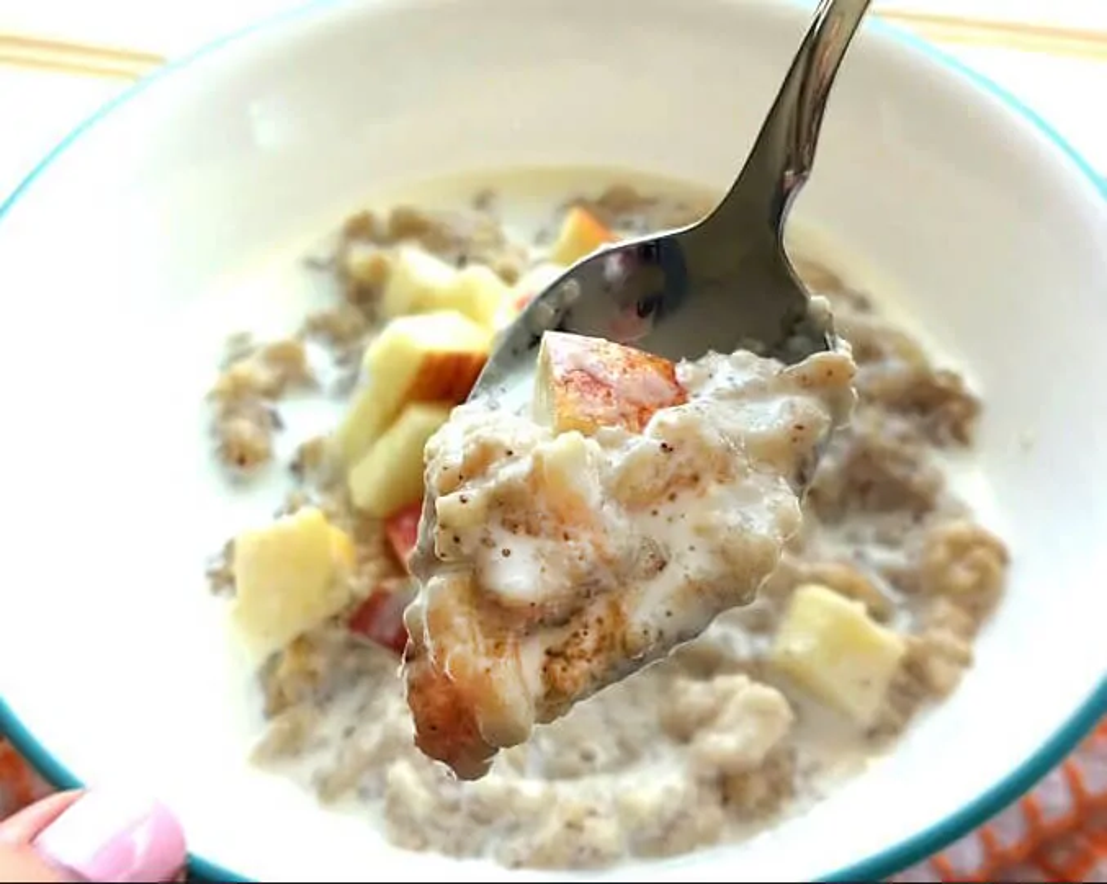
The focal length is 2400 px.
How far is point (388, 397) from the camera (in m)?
0.339
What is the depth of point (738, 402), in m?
0.272
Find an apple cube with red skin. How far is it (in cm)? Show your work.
Location: (600, 384)
Opposite edges: (537, 379), (685, 392)
Apparent size = sqrt((685 - 537)**2 + (392 - 379)**2) = 149 px
Real size ~ 1.7 cm
Distance from the camera = focal length * real size / apparent size = 2400 * 1.7 / 149 = 27.4 cm
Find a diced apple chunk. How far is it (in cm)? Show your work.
Location: (290, 579)
Opposite edges: (249, 649), (326, 518)
Apparent size = sqrt((326 - 249)**2 + (649 - 518)**2) = 152 px
Real size ~ 2.0 cm
Distance from the camera = focal length * real size / apparent size = 2400 * 2.0 / 152 = 31.6 cm
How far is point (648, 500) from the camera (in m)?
0.259
